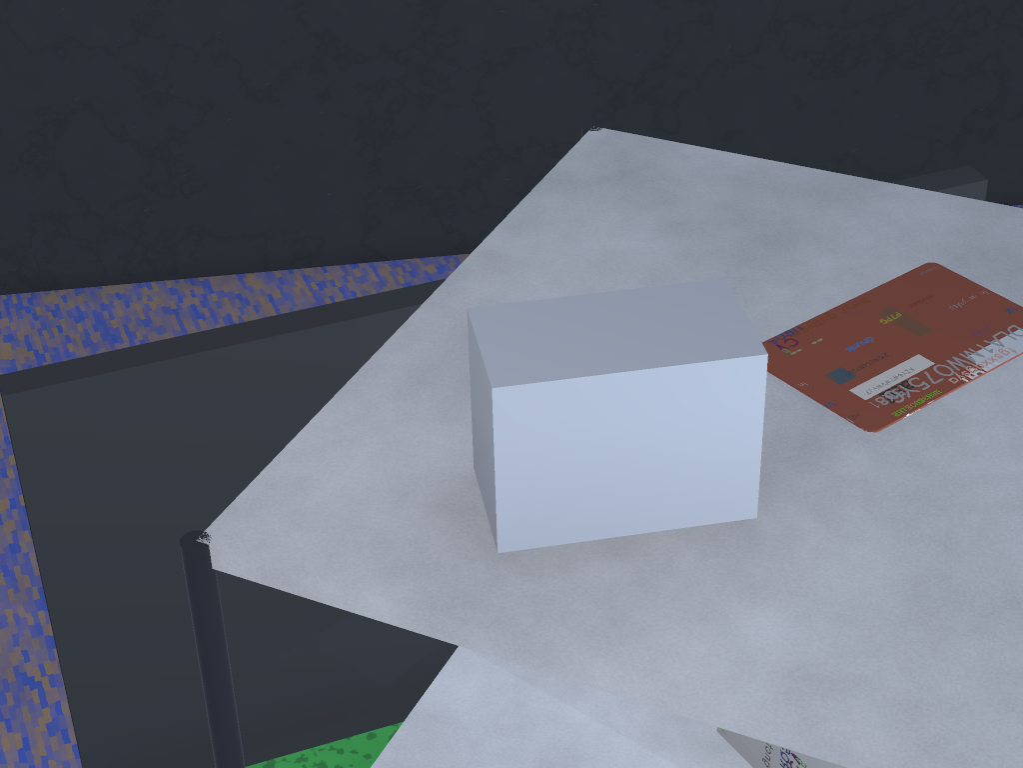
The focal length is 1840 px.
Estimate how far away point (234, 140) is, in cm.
310.4
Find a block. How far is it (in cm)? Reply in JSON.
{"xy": [615, 413], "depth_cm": 46.7}
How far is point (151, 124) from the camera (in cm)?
306.7
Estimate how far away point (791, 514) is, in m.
0.50
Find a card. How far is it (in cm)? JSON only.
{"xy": [898, 346], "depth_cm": 56.1}
